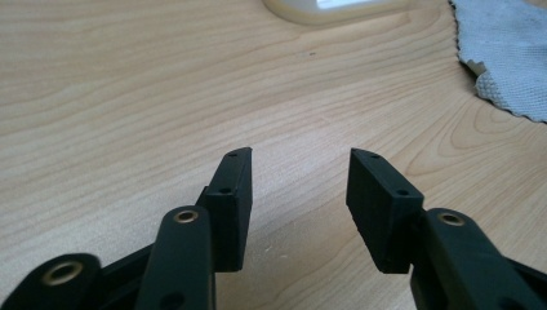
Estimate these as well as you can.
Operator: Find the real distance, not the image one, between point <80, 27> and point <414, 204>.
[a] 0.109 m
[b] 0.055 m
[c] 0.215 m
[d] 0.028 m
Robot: c
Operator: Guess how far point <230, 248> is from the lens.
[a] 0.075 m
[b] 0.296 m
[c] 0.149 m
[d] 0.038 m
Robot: a
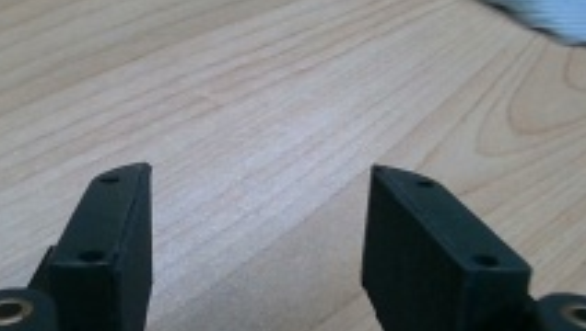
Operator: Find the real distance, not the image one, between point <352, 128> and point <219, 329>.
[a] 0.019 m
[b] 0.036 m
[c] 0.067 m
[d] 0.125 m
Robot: c
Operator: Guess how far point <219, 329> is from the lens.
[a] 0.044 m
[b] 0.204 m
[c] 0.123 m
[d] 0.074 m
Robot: c
